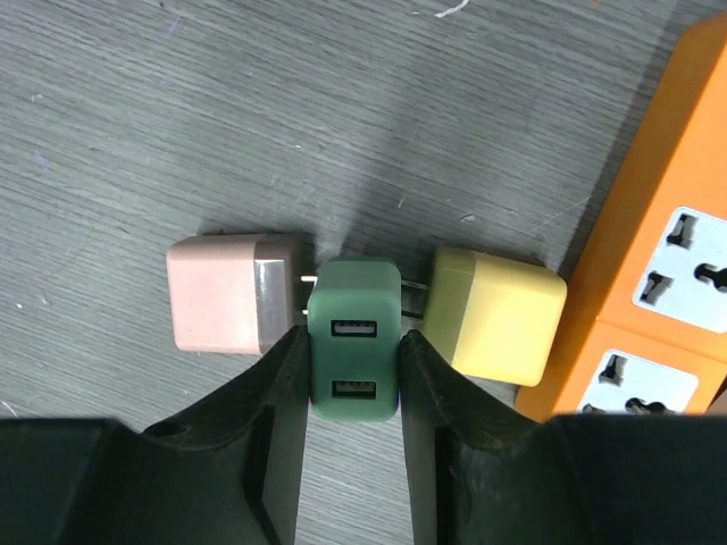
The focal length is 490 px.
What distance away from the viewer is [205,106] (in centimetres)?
18.1

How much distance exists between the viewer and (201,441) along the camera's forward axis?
0.219 feet

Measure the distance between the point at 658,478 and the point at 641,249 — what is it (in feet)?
0.462

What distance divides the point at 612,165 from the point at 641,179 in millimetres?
19

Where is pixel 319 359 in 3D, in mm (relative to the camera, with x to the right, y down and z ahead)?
(-12, 24, 133)

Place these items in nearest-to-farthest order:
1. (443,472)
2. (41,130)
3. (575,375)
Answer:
(443,472) → (575,375) → (41,130)

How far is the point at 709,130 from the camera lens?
143mm

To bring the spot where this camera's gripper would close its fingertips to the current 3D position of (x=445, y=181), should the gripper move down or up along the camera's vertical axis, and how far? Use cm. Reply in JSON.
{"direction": "up", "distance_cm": 5.3}

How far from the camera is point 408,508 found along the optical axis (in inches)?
8.49

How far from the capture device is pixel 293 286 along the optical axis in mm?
171

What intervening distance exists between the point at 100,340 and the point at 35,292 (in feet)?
0.108

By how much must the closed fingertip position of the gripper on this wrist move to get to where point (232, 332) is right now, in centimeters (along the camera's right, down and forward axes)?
(-4.3, 0.1, 2.2)

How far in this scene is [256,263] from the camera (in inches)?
6.49

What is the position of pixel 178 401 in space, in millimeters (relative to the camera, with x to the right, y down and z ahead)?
(-80, 56, 211)

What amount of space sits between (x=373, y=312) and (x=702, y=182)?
10.7cm

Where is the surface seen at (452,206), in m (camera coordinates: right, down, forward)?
(0.033, -0.025, 0.183)

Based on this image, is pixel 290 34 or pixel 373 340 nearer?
pixel 373 340

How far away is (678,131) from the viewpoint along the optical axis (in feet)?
0.482

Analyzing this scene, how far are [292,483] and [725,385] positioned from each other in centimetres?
17.9

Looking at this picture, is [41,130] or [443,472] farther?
[41,130]

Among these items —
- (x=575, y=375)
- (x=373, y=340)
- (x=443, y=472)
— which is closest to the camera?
(x=443, y=472)

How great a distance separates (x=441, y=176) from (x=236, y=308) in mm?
87

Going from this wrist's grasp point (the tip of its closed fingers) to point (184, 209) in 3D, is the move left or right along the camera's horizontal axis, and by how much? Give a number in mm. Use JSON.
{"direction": "left", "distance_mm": 66}

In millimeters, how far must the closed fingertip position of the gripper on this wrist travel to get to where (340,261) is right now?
24

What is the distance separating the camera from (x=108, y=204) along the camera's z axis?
19.2 cm

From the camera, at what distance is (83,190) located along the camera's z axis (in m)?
0.192

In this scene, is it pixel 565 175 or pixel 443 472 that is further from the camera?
pixel 565 175
